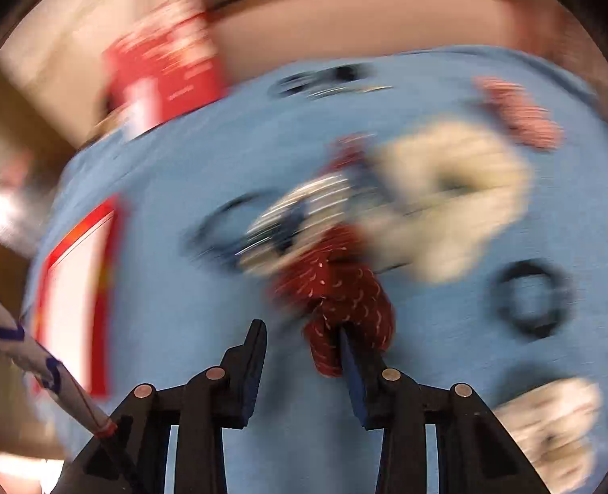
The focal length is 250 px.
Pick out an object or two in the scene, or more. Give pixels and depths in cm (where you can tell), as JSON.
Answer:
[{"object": "black ring", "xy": [529, 296]}, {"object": "cream scrunchie", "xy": [455, 195], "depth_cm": 12.6}, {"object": "red beaded strand", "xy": [343, 294]}]

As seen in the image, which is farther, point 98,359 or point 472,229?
point 98,359

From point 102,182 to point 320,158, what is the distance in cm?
42.2

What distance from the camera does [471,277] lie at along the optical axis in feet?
0.404

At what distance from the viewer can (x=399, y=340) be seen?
0.395 feet

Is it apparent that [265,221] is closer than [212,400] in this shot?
No

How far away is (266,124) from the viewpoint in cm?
24.7

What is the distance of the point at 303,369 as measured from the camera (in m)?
0.127

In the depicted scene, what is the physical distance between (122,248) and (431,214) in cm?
29.3

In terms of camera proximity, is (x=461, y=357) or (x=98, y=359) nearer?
(x=461, y=357)

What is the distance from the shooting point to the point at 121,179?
0.981 ft

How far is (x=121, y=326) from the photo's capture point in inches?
6.87

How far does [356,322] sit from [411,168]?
0.101 m

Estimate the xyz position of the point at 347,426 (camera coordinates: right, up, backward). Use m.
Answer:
(0.024, -0.094, -0.103)

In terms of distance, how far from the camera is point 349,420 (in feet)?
0.345

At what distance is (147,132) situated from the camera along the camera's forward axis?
1.284ft

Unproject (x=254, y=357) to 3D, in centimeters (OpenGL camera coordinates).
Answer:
(-1.8, -3.9, -8.1)

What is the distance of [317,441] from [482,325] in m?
0.112
